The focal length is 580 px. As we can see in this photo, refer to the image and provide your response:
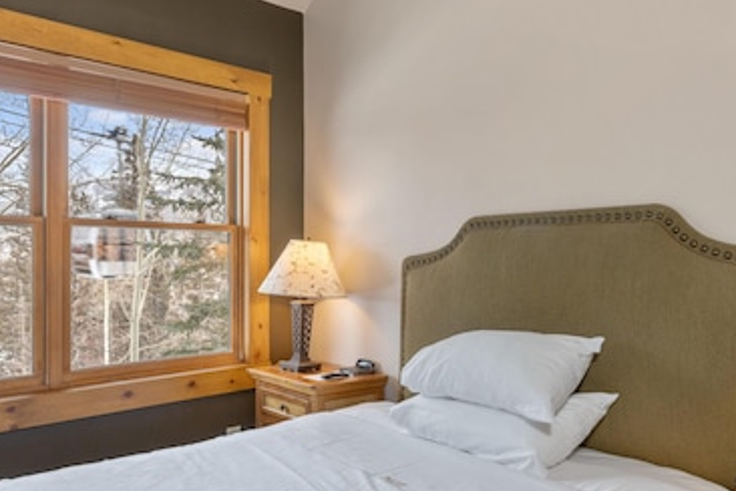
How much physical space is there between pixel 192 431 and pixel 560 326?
1.92 m

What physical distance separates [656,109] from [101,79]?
2288 millimetres

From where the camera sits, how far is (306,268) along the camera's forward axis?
9.37 ft

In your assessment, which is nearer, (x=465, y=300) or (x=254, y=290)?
(x=465, y=300)

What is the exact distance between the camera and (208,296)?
309cm

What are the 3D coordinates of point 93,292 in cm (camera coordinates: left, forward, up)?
(128, 272, -23)

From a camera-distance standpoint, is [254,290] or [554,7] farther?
[254,290]

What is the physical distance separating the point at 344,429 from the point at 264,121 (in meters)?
1.87

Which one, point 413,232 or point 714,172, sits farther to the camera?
point 413,232

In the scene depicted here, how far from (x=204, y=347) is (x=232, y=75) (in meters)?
1.42

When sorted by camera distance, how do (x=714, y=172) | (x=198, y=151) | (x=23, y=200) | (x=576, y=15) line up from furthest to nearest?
(x=198, y=151) > (x=23, y=200) > (x=576, y=15) > (x=714, y=172)

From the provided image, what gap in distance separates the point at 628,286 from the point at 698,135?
19.6 inches

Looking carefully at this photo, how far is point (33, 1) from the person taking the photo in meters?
2.56

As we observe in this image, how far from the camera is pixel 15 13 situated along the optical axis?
249 centimetres

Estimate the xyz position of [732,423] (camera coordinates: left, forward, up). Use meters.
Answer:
(-1.03, 1.61, -0.51)

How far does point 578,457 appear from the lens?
69.0 inches

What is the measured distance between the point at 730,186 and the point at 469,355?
0.93 m

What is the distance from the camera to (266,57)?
3307 mm

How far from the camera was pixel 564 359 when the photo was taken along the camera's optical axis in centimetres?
181

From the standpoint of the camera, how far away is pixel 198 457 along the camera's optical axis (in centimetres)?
172

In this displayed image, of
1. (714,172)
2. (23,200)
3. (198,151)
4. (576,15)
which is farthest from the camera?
(198,151)

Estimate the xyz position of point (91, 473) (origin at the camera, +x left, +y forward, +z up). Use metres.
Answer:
(0.77, 1.58, -0.64)

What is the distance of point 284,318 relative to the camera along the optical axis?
3.30 m
